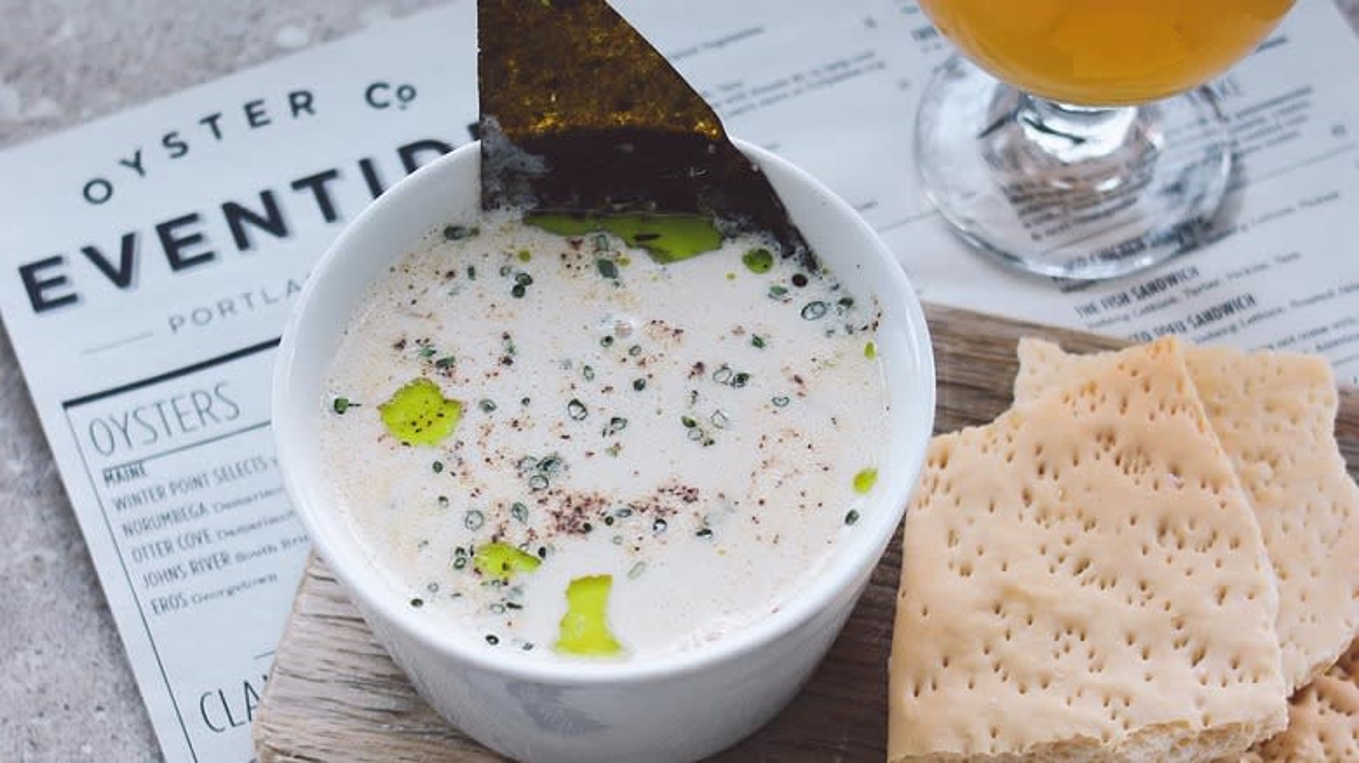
From the point at x=818, y=300, how far is the creamy white broth seen at x=608, y=432, in cm?
4.9 cm
What's the distance between the bowl rim seen at x=594, y=671 and the beer glass base seen at x=1068, y=175, in cm?
21.6 cm
What's the distance to the bowl rim from the camera position, in cm?
45.9 cm
